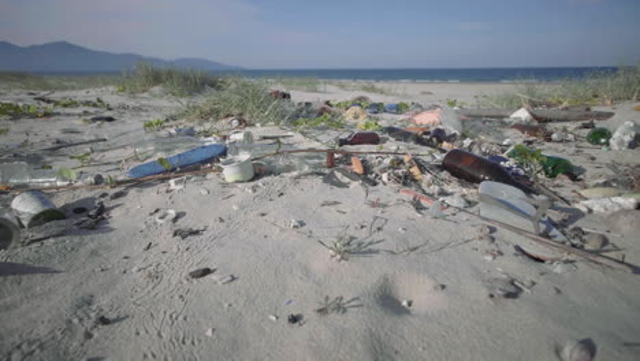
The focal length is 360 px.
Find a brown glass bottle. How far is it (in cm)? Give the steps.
Position in the image: (477, 168)
Opposite edges: (443, 159), (531, 189)
Apparent size = √((531 - 443)² + (189 - 159)²) = 93 px
True size ≈ 26.8 cm
Depth = focal length × true size / apparent size = 360 × 26.8 / 93 = 103.7 cm
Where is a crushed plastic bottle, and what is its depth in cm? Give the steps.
Position in the image: (166, 146)
Opposite edges: (134, 152), (209, 140)
Apparent size = √((209 - 134)² + (152 - 140)²) = 76 px
True size ≈ 29.1 cm
Depth = focal length × true size / apparent size = 360 × 29.1 / 76 = 137.8 cm
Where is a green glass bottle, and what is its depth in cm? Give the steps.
Position in the image: (547, 163)
Opposite edges: (508, 152), (572, 171)
Apparent size = √((572 - 508)² + (171 - 152)²) = 67 px
True size ≈ 21.3 cm
Depth = focal length × true size / apparent size = 360 × 21.3 / 67 = 114.4 cm
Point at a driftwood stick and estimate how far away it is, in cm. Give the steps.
Position in the image: (547, 241)
Opposite edges: (402, 192), (635, 271)
Apparent size = √((635 - 402)² + (271 - 192)²) = 246 px
True size ≈ 48.2 cm
Depth = focal length × true size / apparent size = 360 × 48.2 / 246 = 70.5 cm
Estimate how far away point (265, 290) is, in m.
0.64
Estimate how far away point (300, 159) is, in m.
1.13
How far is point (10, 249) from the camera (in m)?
0.71
